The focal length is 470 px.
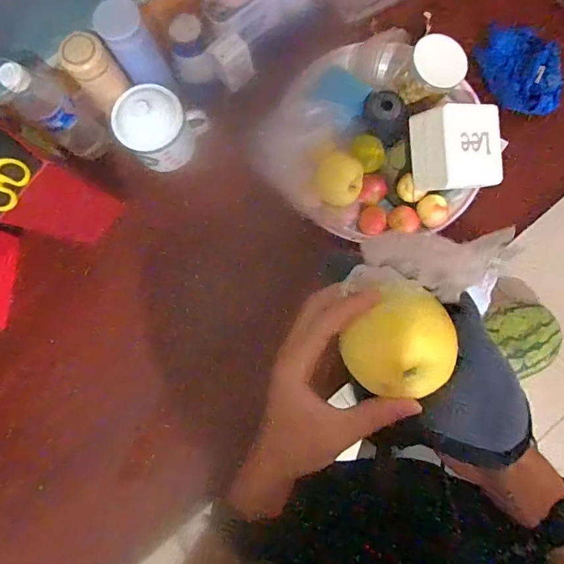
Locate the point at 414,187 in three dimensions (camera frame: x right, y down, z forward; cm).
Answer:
(19.7, -14.1, 67.5)

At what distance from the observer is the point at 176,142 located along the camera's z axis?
69.9 cm

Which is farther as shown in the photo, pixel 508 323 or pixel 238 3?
pixel 508 323

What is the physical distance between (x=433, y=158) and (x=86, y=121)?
53.4 centimetres

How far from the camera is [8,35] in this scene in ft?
1.845

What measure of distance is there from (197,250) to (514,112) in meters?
0.589

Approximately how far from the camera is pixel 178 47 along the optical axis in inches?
27.33

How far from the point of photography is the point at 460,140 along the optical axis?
60.5 centimetres

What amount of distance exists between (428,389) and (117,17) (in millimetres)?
583

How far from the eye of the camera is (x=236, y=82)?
0.707 m

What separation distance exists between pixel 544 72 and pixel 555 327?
829 mm

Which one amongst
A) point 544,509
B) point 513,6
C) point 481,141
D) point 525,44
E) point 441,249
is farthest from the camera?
point 513,6

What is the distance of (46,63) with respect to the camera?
623mm

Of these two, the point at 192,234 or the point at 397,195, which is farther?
the point at 192,234

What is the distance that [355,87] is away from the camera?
2.330 ft

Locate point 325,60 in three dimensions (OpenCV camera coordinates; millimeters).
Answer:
(74, -366, 738)

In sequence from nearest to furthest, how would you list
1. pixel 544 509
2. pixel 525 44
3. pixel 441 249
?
pixel 441 249 < pixel 544 509 < pixel 525 44

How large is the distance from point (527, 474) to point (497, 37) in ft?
2.189

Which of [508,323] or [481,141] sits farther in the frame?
[508,323]

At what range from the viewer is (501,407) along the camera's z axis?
324 mm

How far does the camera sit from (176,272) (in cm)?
85.4

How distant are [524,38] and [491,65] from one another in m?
0.062

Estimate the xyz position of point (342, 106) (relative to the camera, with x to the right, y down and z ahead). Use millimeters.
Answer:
(94, -270, 692)
